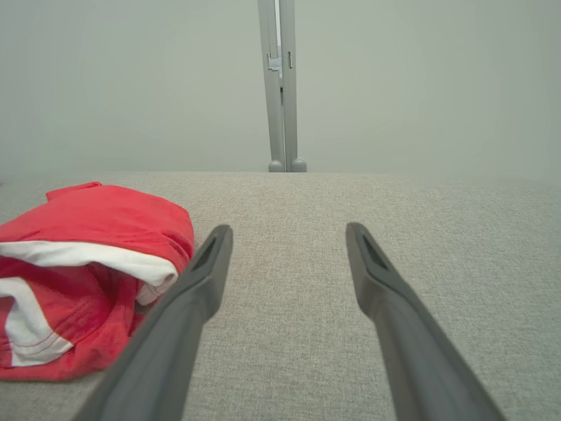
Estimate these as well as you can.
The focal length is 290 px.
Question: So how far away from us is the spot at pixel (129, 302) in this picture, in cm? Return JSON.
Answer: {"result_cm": 21.2}

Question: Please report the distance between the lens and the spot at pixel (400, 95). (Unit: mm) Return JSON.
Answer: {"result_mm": 649}

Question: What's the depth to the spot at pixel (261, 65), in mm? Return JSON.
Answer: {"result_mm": 644}

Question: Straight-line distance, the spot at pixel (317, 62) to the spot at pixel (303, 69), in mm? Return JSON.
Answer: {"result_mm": 33}

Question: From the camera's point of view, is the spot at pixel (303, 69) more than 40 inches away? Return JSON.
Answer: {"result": false}

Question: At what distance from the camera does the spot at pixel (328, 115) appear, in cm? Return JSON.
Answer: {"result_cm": 69.4}

